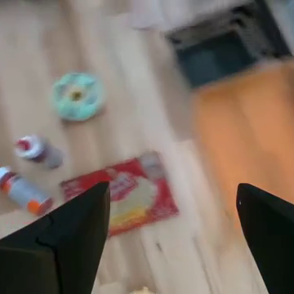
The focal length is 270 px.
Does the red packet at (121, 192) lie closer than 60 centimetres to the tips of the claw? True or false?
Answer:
True.
